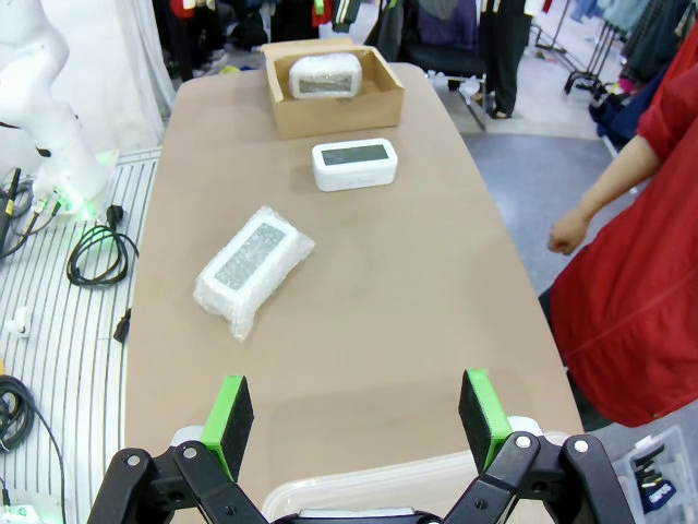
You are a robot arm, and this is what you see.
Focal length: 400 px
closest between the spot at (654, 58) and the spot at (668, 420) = The spot at (668, 420)
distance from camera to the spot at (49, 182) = 69 cm
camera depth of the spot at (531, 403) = 47 cm
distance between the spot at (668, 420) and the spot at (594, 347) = 139 cm
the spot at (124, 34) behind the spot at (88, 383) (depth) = 79 cm
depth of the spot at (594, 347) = 59 cm
